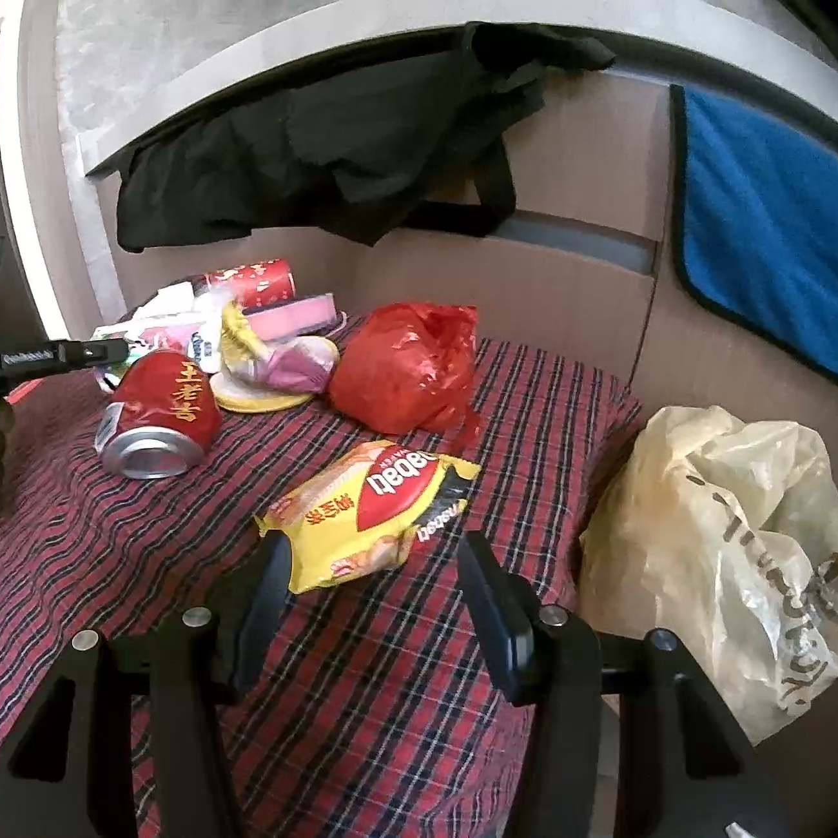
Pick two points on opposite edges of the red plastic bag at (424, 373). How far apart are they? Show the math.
Real span ≈ 8.5 cm
Opposite edges: (336, 366), (474, 378)
Span in the image = √((474 − 336)² + (378 − 366)²) = 139 px
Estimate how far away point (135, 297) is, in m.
0.687
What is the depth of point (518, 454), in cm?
23.0
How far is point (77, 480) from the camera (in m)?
0.228
